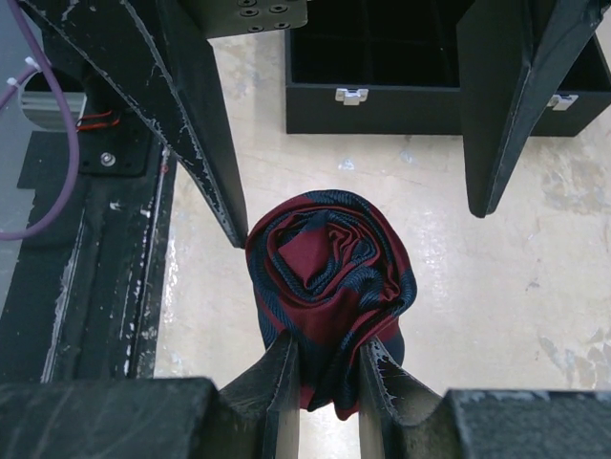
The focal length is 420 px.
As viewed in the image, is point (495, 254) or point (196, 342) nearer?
point (196, 342)

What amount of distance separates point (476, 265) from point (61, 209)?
0.405 meters

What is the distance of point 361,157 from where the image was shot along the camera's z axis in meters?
0.458

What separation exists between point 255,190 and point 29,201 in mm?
216

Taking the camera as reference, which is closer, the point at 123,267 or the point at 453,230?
the point at 123,267

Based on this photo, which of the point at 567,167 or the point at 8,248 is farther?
the point at 567,167

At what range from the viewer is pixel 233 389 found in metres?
0.087

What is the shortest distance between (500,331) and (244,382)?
1.210ft

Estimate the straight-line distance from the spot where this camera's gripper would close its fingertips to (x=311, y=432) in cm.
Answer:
24.9

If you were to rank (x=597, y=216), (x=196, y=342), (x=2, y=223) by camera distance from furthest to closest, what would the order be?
(x=597, y=216) → (x=2, y=223) → (x=196, y=342)

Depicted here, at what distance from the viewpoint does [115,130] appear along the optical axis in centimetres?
44.6

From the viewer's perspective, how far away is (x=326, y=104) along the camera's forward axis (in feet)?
1.369

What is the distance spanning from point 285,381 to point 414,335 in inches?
12.60

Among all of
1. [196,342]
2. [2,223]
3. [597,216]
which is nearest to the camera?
[196,342]

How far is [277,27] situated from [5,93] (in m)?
0.434

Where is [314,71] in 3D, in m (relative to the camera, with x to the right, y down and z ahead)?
(0.011, -0.172, 0.453)

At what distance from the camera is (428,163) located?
459 millimetres

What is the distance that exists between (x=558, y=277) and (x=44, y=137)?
1.814ft

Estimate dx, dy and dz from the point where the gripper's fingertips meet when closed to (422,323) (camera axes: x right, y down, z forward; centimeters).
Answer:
(10.4, 5.3, 24.6)

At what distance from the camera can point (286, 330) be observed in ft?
0.421

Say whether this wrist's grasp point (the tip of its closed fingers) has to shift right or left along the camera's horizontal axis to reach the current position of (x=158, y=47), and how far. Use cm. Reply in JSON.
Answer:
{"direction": "left", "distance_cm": 4.4}

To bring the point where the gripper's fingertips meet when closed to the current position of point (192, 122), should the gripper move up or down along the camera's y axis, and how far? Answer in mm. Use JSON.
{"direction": "up", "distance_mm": 67}

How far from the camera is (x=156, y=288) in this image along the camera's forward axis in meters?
0.397

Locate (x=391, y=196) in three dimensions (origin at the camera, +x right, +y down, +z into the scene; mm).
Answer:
(94, -35, 442)

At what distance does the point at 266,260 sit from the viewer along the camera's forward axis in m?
0.146

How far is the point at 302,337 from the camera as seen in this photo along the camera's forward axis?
12.5 cm

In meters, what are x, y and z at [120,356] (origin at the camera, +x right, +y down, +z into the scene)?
(-0.160, 0.110, 0.370)
